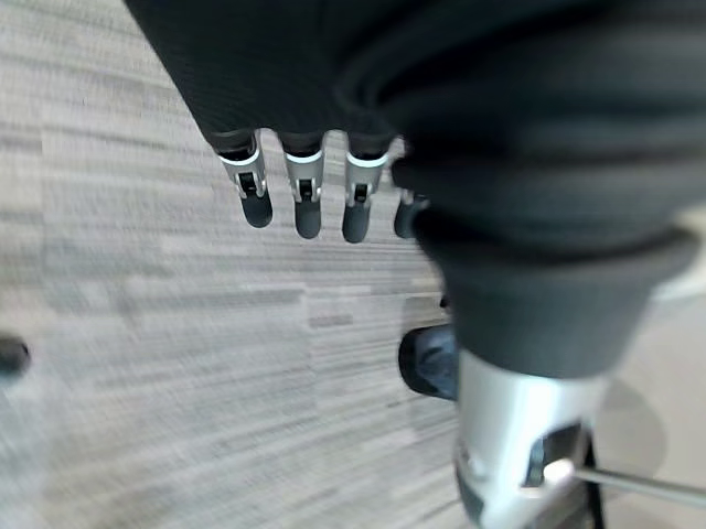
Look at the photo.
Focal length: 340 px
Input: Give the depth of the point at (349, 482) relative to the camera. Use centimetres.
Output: 73.7 centimetres.
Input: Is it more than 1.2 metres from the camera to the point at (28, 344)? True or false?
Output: False.
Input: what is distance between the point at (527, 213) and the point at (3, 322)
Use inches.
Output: 26.6 inches.
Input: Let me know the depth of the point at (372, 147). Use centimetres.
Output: 12.3 centimetres.
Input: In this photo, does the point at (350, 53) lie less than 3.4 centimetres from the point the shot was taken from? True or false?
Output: False.
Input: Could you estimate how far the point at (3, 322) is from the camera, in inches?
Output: 18.7 inches.
